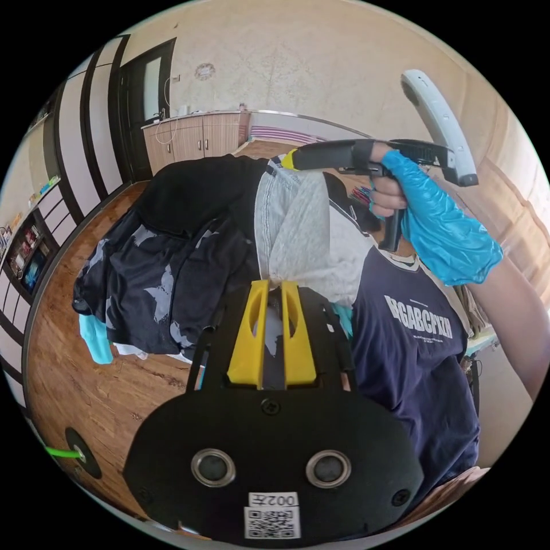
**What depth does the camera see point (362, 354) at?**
20.8 cm

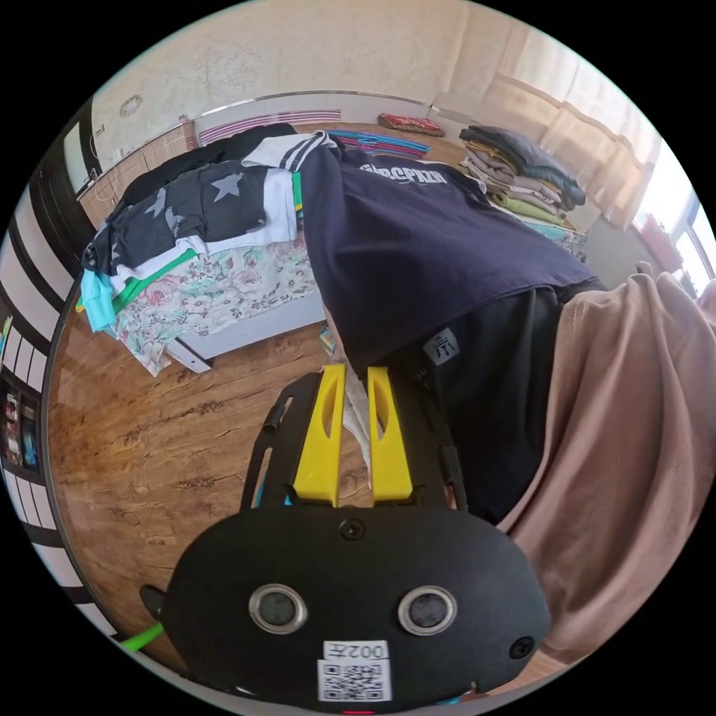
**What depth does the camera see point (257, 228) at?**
31.4 cm

